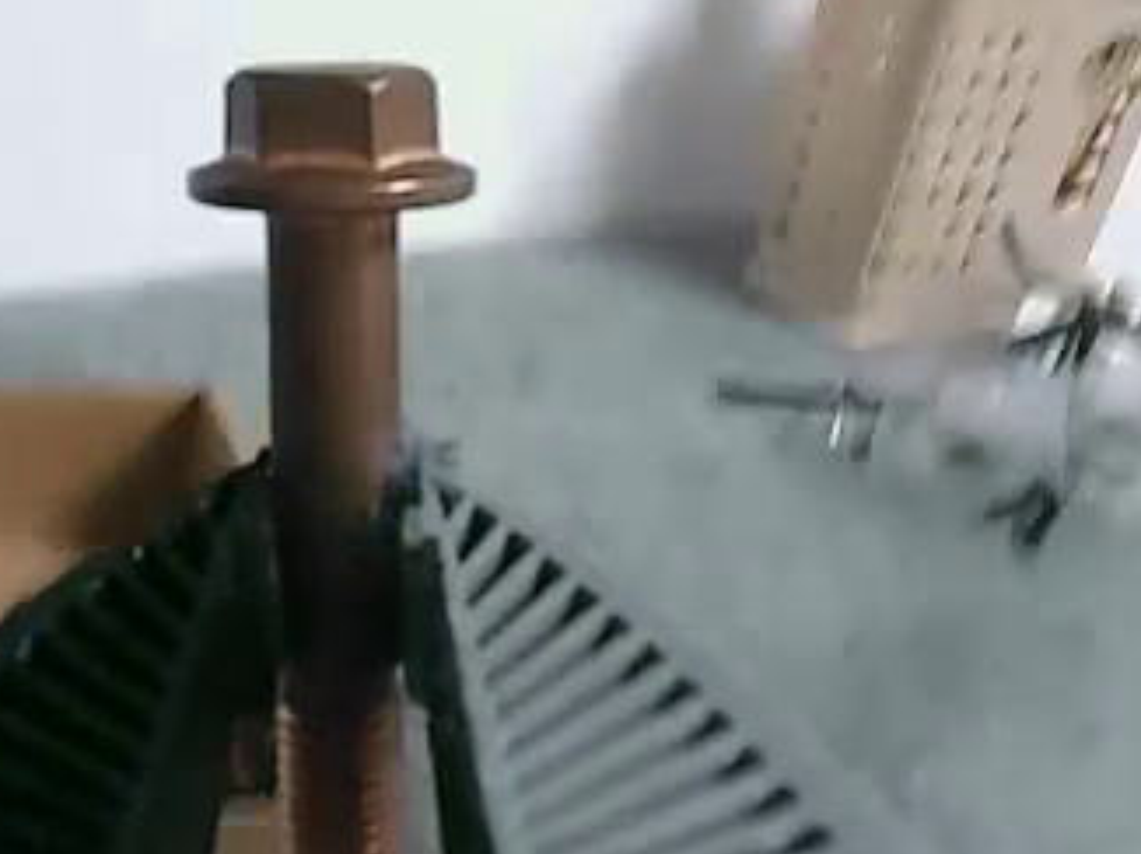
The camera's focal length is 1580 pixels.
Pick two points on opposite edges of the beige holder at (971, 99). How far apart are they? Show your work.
True size ≈ 15.5 cm
Edge pixels: (802, 53), (1133, 153)
Size in pixels = √((1133 − 802)² + (153 − 53)²) = 346 px
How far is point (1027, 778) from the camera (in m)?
0.415
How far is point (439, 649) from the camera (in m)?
0.110
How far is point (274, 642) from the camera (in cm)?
12.9
